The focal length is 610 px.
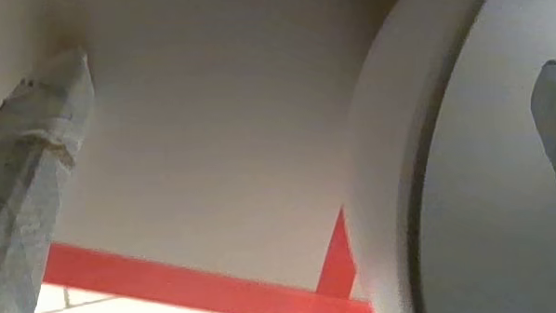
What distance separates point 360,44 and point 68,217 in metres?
0.075

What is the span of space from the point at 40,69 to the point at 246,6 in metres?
0.045

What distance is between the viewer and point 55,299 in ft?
2.054

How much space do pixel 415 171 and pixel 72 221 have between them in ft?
0.257

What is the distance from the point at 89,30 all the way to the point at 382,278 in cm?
7.4

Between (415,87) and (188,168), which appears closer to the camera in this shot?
(415,87)

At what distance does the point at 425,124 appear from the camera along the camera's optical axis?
0.081m

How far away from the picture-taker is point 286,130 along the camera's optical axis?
0.455 feet

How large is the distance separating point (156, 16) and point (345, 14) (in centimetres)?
4.3

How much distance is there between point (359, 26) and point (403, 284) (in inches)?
2.77

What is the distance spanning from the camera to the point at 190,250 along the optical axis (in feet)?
0.455

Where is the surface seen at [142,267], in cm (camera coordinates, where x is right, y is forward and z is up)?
(-3.0, 13.6, -2.5)

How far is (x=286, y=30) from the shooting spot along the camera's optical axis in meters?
0.132

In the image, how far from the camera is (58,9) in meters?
0.116

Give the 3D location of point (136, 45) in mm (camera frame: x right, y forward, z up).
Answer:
(-29, 123, 23)

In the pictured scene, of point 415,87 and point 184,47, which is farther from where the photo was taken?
point 184,47

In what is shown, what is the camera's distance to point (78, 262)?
13.1cm

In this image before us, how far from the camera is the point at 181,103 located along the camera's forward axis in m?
0.129

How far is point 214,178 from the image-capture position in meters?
0.136

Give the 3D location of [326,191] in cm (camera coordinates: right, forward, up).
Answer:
(1.2, 14.6, -0.8)
